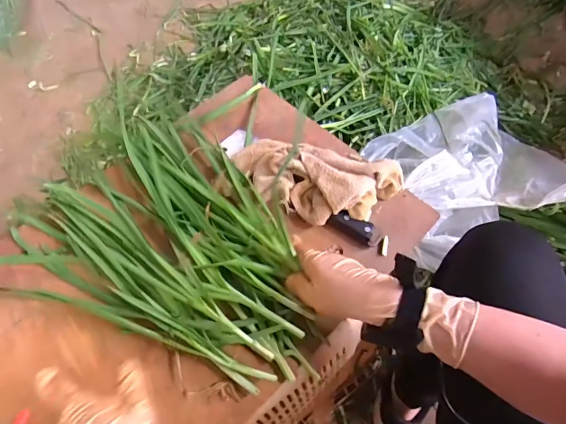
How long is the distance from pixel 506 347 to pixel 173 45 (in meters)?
1.345

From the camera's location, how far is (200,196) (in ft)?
1.745

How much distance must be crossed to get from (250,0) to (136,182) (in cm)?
115.8

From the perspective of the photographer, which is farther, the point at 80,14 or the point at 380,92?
the point at 80,14

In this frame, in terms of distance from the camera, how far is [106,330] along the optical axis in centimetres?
47.2

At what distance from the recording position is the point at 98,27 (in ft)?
4.615

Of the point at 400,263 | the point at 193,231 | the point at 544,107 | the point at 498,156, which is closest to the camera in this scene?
the point at 400,263

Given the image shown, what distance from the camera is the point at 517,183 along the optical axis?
0.817 metres

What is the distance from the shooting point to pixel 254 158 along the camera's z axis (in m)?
0.557

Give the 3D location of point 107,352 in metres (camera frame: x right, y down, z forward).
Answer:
(-0.205, 0.163, 0.463)

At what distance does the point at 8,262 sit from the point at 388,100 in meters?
0.828

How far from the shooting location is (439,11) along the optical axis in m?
1.412

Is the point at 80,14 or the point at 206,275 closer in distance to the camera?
the point at 206,275

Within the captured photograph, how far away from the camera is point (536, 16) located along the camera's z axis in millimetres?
1446

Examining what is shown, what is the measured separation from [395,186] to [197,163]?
29.2cm

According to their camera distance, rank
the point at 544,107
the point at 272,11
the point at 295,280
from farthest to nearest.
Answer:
the point at 272,11 → the point at 544,107 → the point at 295,280

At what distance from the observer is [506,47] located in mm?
1303

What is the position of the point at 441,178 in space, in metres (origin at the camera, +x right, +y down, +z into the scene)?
(0.303, -0.063, 0.758)

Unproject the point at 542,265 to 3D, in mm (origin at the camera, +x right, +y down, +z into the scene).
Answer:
(311, 64, 476)

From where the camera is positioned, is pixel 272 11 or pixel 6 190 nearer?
pixel 6 190

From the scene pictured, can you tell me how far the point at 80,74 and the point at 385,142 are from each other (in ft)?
3.355

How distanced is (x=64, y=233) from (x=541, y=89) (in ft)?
4.423

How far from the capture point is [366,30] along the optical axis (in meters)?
1.099
